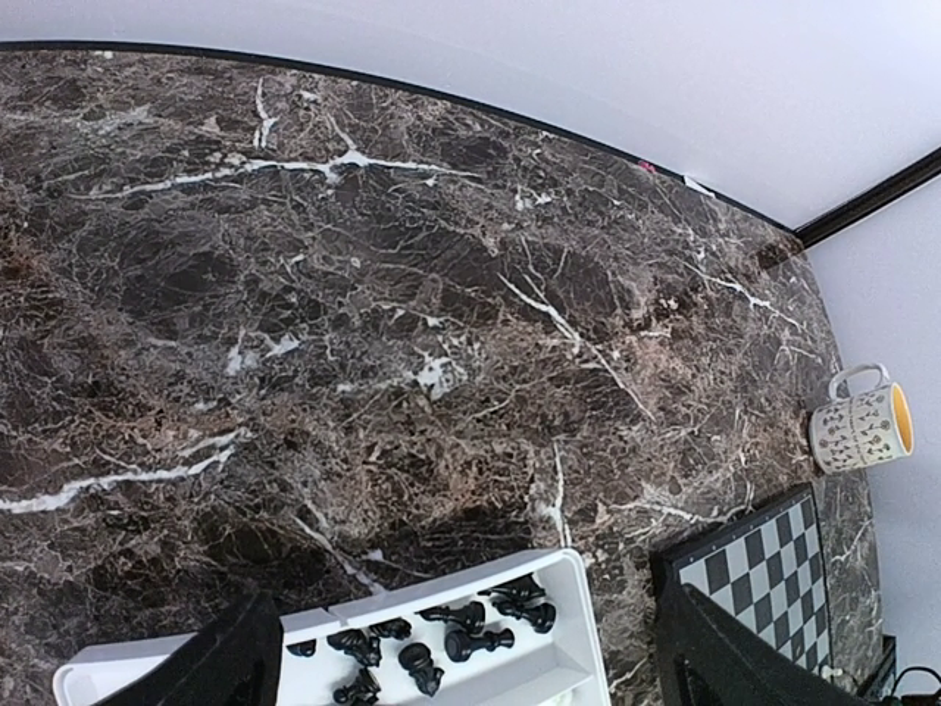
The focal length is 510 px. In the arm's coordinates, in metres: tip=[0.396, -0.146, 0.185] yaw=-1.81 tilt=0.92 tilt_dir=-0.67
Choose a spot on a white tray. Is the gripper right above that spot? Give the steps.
White tray: pixel (553, 668)
Spot straight below the gripper: (308, 578)
Error right in the picture ≈ 0.146 m
Error up in the picture ≈ -0.062 m
Picture right, in the arm's axes = (cos(yaw), sin(yaw)) = (cos(-1.81), sin(-1.81)) = (-0.237, -0.972)
Picture up, in the arm's axes = (-sin(yaw), cos(yaw)) = (0.972, -0.237)
Move = error right × picture right + error up × picture up = 0.146 × (-0.237, -0.972) + (-0.062) × (0.972, -0.237) = (-0.095, -0.127) m
Goal = tip + move = (0.396, -0.146) + (-0.095, -0.127) = (0.301, -0.273) m
Distance to move = √((-0.095)² + (-0.127)²) = 0.159 m
Lined up (within 0.02 m)? 0.159 ≥ 0.02, so no
